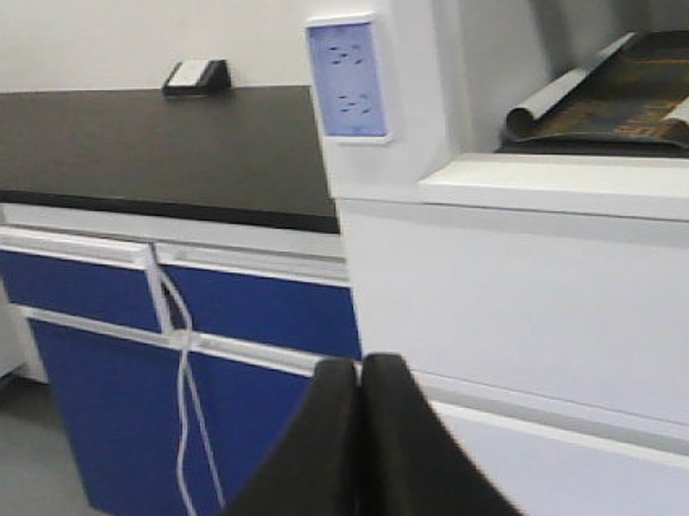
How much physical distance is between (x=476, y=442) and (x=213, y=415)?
56.2cm

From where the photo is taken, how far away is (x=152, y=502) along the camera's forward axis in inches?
58.31

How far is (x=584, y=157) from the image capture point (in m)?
0.679

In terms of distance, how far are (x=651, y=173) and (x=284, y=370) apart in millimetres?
638

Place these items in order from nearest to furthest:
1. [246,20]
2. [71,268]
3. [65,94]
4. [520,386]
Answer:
[520,386] → [71,268] → [246,20] → [65,94]

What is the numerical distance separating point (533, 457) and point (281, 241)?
1.329 feet

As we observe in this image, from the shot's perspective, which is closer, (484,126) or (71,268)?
(484,126)

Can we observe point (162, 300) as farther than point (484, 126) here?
Yes

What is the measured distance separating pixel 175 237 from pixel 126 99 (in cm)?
92.2

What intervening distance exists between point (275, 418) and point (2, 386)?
1390 millimetres

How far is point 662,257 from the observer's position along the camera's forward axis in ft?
2.068

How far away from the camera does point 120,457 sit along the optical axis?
1.474 m

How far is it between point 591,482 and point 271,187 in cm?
55.0

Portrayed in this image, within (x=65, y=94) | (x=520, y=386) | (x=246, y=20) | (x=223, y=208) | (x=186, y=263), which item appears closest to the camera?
(x=520, y=386)

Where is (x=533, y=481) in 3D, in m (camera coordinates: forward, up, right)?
(0.802, -0.221, 0.187)

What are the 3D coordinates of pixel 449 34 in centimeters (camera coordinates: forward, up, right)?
(69.9, 20.0, 9.3)

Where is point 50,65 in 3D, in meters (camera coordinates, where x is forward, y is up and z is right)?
(2.155, 0.526, -0.800)

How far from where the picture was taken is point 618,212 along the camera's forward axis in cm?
62.5

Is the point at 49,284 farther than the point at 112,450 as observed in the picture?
No

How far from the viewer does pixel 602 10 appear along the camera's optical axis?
1082 mm

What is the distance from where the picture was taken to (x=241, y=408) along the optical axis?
3.986 feet

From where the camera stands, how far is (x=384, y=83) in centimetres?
68.3

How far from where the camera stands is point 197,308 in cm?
117.0
